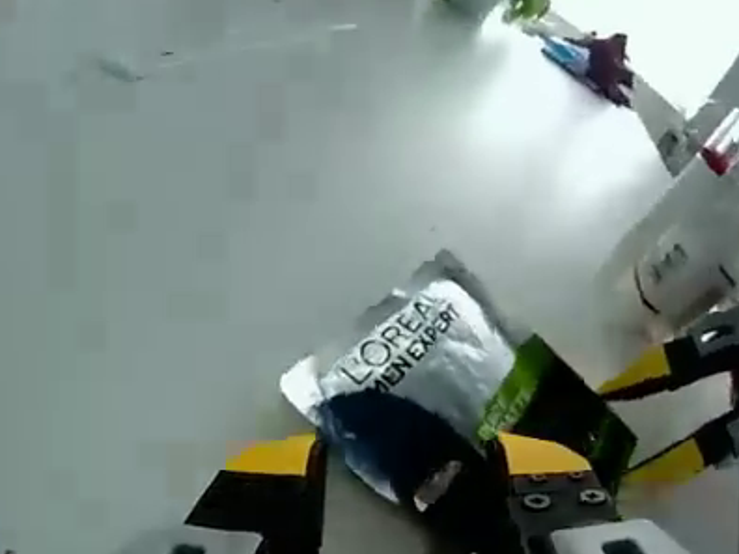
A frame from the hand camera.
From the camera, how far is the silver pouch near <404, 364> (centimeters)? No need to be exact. 14 cm
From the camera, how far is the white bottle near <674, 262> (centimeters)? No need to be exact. 19 cm
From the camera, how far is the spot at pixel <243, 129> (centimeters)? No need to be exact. 21 cm
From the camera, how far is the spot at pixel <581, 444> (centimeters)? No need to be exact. 12 cm
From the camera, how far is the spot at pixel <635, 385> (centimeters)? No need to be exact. 18 cm
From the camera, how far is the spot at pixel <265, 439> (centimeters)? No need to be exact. 12 cm
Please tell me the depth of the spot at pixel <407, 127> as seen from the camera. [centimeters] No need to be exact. 28 cm
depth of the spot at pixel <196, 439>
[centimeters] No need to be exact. 11 cm
